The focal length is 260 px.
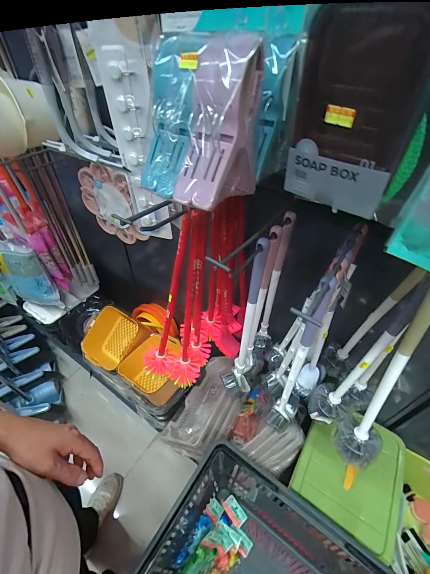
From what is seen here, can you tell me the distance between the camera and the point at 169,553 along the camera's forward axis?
0.61 meters

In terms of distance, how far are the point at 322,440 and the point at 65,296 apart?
1.33 m

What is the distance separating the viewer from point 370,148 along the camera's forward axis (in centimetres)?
20.7

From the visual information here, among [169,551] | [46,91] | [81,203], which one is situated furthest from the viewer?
[81,203]

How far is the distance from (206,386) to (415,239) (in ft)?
3.32

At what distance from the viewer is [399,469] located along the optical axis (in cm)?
81.3

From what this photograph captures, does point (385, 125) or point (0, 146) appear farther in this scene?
point (0, 146)

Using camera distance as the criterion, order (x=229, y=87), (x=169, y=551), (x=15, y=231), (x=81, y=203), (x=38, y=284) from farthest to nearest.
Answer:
(x=38, y=284)
(x=15, y=231)
(x=81, y=203)
(x=169, y=551)
(x=229, y=87)

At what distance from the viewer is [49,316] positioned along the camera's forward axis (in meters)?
1.32

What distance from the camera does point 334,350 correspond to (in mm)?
754

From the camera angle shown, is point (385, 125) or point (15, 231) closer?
point (385, 125)

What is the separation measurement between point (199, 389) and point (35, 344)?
999 millimetres

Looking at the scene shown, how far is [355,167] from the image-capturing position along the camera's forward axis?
0.729 feet

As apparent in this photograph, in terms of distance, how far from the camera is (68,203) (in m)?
0.99

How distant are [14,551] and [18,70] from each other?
924 millimetres

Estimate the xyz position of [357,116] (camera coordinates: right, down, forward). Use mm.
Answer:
(109, -130, 200)

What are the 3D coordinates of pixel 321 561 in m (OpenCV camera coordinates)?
(0.263, 0.677, 0.646)

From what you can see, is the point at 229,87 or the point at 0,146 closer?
the point at 229,87

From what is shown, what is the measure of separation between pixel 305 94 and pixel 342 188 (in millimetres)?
85

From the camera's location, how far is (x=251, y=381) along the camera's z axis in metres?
1.10

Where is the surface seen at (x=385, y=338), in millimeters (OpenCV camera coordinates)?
(318, 96, 491)

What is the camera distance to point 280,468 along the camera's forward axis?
897 millimetres

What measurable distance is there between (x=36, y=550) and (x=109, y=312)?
3.181ft
